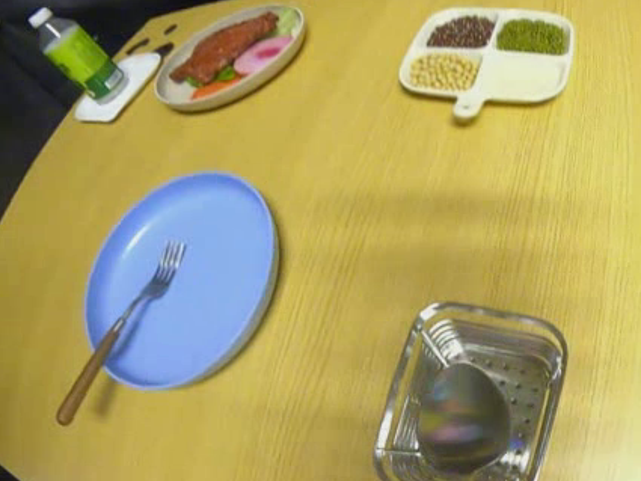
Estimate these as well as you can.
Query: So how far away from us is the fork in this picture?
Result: Roughly 0.358 m.
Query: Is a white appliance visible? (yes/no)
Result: No.
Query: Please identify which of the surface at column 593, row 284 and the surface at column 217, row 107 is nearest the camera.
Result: The surface at column 593, row 284.
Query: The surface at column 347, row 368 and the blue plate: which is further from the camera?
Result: The blue plate.
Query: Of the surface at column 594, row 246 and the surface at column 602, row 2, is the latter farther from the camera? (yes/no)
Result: Yes.
